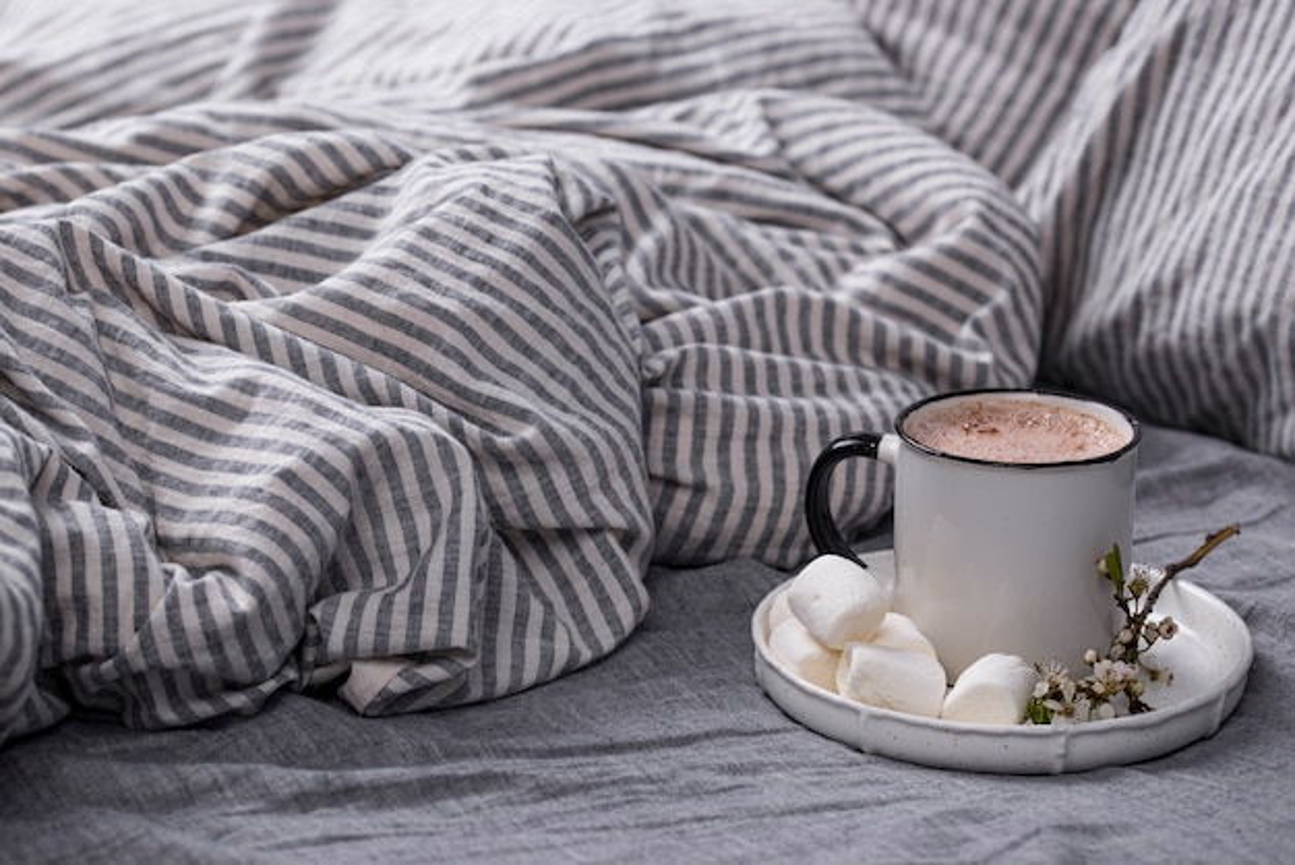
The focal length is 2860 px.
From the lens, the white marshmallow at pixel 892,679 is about 974 millimeters away.
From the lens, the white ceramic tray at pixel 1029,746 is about 958 millimeters away.
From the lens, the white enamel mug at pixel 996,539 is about 977 millimeters away.
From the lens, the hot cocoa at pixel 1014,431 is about 1008 millimeters away.
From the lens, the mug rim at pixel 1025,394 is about 1035 millimeters away.
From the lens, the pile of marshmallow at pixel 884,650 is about 980 millimeters away.
